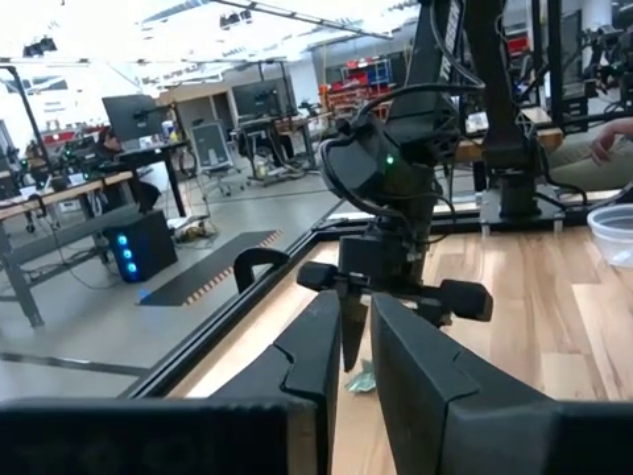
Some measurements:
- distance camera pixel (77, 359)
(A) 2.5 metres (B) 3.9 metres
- A
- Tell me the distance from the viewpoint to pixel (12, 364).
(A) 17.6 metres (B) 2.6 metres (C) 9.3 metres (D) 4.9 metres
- B
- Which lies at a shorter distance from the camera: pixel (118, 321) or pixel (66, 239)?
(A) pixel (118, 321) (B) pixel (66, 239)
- A
